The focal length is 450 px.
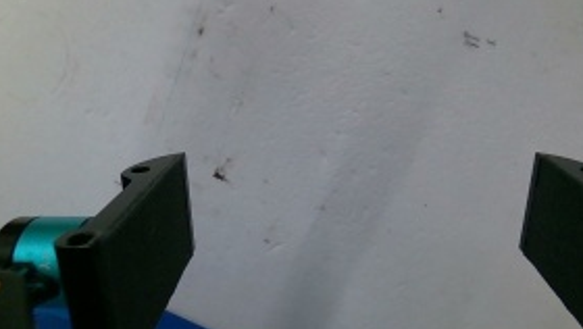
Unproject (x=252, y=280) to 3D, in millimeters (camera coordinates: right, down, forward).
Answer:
(-20, 62, 245)

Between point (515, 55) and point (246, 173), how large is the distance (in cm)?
14.8

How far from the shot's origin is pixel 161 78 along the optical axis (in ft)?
0.809

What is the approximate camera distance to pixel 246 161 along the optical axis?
0.241 m

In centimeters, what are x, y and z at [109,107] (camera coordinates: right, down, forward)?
(-9.9, -3.1, 25.3)

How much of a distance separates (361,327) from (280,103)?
126 millimetres

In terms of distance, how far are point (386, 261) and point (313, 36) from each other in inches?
4.79

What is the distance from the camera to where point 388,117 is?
0.227m

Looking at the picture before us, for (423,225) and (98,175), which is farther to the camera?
(98,175)

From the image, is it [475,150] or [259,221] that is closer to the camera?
[475,150]

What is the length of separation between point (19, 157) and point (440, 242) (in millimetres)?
237

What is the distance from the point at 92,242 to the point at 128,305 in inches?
0.56

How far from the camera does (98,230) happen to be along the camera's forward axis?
73 mm

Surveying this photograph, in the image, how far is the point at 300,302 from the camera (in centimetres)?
24.2

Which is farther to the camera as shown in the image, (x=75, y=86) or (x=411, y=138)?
(x=75, y=86)

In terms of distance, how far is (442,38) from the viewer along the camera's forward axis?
220 millimetres

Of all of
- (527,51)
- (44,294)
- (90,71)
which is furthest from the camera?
(90,71)

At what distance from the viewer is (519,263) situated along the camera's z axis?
0.221 metres

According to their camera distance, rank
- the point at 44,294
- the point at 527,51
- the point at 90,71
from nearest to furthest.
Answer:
the point at 44,294 → the point at 527,51 → the point at 90,71

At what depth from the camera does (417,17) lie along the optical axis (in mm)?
222

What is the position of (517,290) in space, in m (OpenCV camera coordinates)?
(0.115, 0.064, 0.222)

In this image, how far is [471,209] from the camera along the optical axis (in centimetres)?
22.3

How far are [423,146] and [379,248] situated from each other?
0.188 ft
